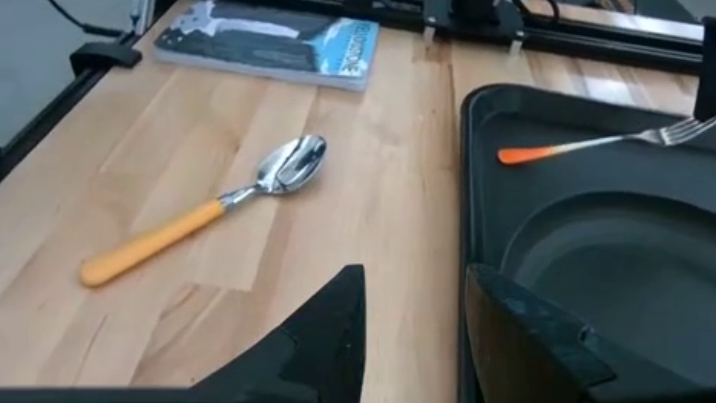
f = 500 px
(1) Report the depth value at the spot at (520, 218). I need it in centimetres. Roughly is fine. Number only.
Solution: 38
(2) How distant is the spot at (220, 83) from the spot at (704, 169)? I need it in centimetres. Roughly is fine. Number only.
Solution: 47
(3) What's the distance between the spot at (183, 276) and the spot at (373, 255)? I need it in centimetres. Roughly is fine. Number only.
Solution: 12
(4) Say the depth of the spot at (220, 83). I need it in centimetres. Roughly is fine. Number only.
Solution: 48
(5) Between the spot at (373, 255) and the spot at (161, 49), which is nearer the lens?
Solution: spot at (373, 255)
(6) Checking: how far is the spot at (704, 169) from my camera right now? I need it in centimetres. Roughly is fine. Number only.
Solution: 46
